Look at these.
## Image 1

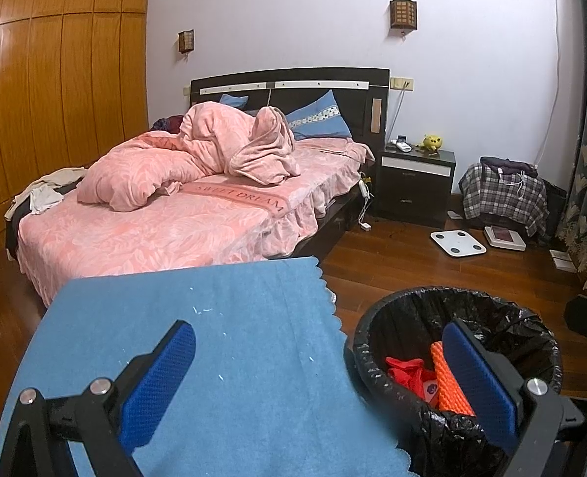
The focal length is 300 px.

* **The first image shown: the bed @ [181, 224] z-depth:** 92.9 cm.
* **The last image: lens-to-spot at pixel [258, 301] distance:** 52.1 cm.
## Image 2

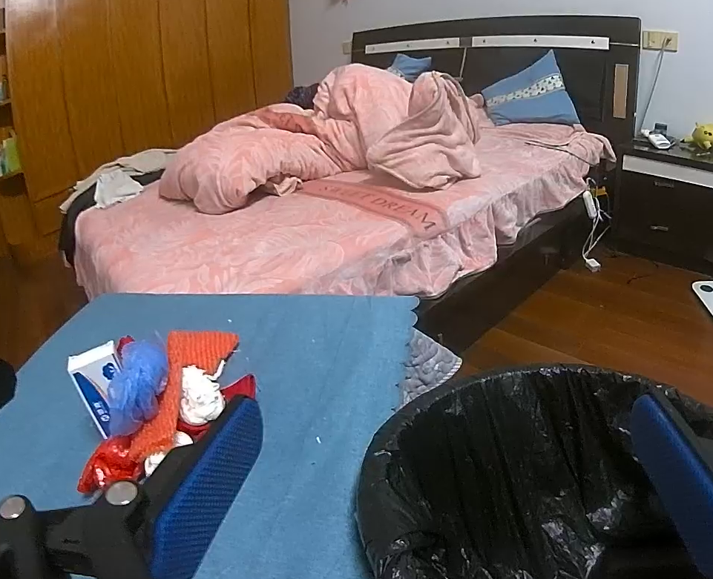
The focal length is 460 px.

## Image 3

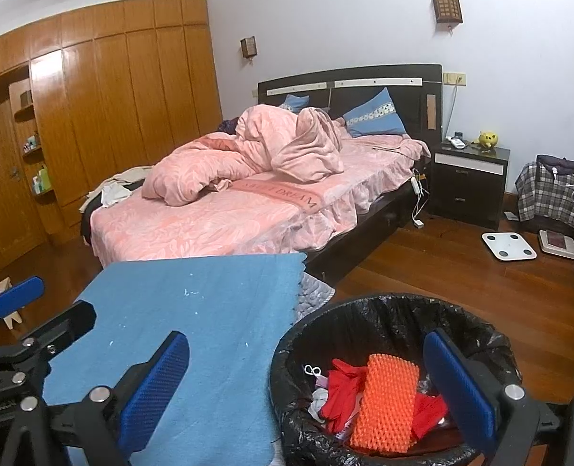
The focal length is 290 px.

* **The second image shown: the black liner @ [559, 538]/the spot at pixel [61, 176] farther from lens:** The spot at pixel [61, 176].
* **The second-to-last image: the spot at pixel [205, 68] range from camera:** 311.9 cm.
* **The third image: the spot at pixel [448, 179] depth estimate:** 162.8 cm.
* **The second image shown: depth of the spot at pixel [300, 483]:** 37.6 cm.
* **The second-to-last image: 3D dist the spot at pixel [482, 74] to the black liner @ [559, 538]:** 235.2 cm.
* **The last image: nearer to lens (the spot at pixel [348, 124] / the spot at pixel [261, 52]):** The spot at pixel [348, 124].
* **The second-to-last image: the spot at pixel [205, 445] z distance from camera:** 10.0 cm.
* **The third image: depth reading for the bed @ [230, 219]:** 104.0 cm.
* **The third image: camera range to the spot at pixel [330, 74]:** 229.6 cm.
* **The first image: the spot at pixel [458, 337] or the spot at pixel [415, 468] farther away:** The spot at pixel [415, 468].
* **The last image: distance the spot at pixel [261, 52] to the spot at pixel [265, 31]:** 25.8 cm.
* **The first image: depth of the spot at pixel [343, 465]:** 25.6 cm.
